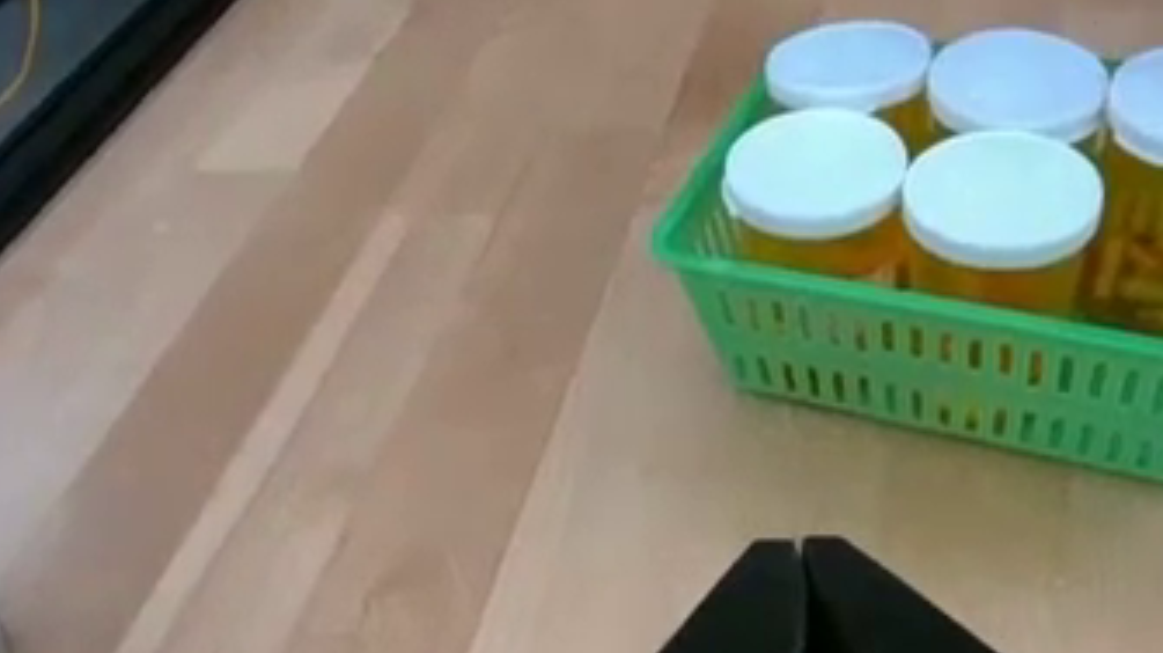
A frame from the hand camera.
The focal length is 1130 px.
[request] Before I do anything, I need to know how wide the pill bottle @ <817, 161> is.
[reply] About 4.2 centimeters across.
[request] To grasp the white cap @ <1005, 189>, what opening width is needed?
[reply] Around 4.4 centimeters, I'd say.
